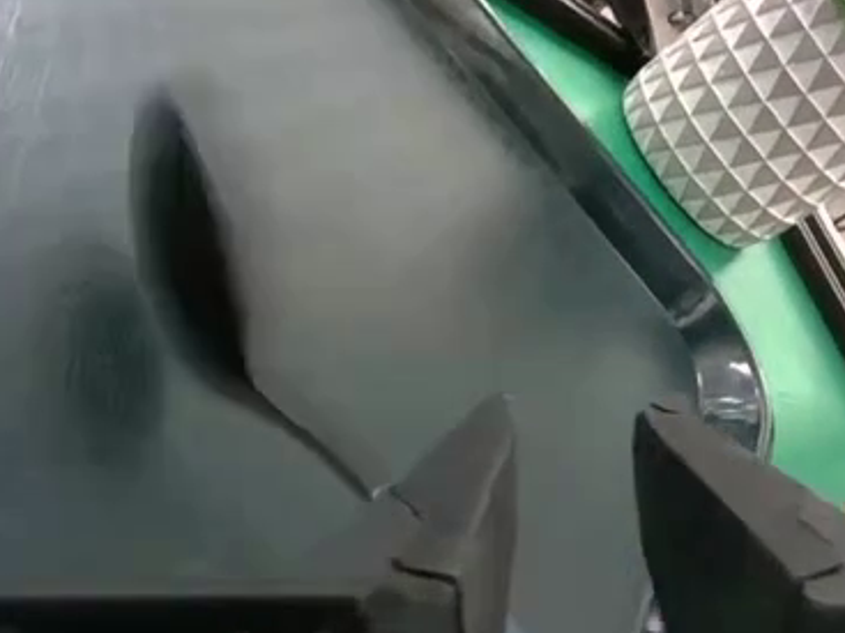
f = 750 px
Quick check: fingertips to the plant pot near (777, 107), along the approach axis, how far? 308 mm
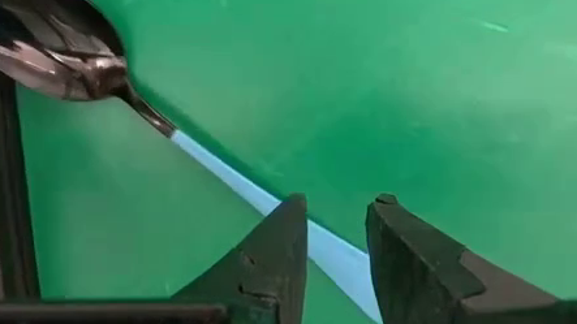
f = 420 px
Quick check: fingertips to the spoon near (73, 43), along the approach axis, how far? 61 mm
